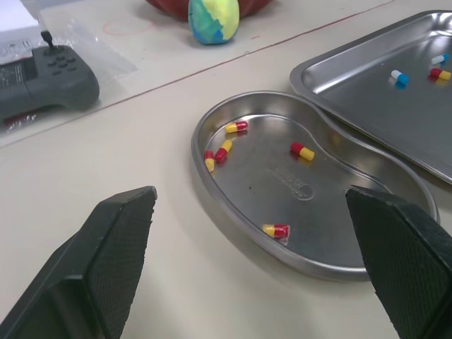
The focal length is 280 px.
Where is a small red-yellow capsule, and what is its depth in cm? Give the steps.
Position in the image: (233, 127)
Endpoints: (225, 129), (247, 125)
Apparent span = sqrt((247 - 225)**2 + (129 - 125)**2) = 22 px
Real span ~ 2.0 cm
Distance = focal length * real span / apparent span = 280 * 2.0 / 22 = 25.5 cm
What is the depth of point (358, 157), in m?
0.202
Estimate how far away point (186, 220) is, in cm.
17.8
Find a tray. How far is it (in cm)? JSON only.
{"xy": [264, 185], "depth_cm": 20.3}
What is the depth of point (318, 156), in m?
0.219
